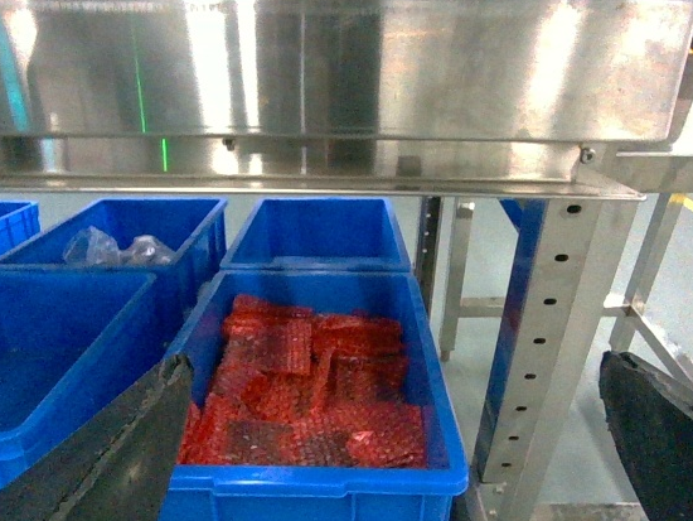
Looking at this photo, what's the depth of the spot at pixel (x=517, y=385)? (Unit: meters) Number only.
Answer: 0.540
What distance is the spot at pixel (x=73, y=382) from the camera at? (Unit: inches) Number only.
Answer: 23.3
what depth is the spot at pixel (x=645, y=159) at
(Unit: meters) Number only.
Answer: 0.433
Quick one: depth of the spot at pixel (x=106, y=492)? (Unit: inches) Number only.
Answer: 2.8
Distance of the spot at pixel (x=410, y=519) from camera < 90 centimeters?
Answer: Yes.
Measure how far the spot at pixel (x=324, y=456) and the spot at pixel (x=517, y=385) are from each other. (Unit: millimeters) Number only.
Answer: 229
